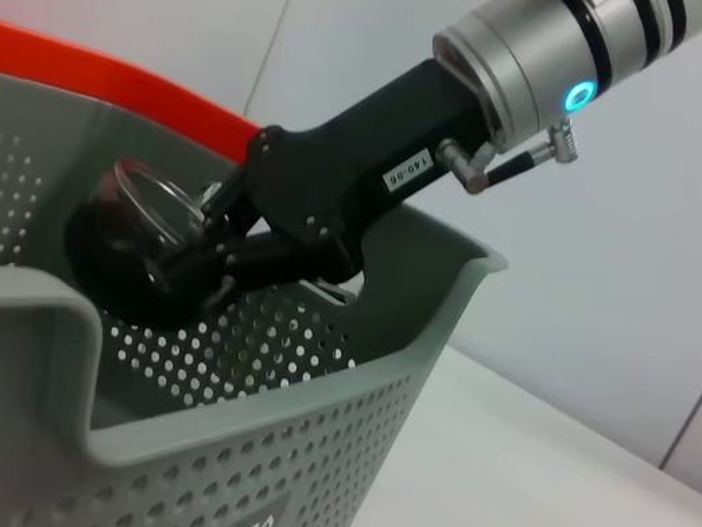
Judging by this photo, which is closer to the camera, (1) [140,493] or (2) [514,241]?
(1) [140,493]

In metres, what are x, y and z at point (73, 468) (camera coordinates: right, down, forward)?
(-0.053, 0.039, 0.155)

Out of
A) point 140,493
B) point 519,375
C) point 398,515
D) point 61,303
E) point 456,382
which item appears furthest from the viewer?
point 519,375

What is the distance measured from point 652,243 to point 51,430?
810 millimetres

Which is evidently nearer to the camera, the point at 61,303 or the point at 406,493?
the point at 61,303

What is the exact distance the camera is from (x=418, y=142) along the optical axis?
13.39 inches

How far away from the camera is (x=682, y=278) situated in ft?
2.816

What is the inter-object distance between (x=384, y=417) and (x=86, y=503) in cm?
16.9

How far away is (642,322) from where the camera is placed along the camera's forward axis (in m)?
0.878

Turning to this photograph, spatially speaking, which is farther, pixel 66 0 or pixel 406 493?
pixel 406 493

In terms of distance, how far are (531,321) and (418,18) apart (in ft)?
1.159

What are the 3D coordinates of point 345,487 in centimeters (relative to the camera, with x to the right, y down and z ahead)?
(-0.2, 8.7, 32.0)

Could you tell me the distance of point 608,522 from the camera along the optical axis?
2.149 ft

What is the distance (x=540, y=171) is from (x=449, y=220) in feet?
0.379

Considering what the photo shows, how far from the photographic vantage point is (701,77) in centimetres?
83.7

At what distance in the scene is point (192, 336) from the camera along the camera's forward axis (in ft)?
1.500

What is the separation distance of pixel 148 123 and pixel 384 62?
0.379 meters

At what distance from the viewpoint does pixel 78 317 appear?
0.421ft

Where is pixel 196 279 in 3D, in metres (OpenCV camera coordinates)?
(-0.071, 0.007, 0.372)

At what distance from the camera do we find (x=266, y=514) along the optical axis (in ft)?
0.819

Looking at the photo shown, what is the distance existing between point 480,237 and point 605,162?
15.5 cm

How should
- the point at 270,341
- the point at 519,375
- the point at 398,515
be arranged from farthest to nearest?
the point at 519,375
the point at 398,515
the point at 270,341

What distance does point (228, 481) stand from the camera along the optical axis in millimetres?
216
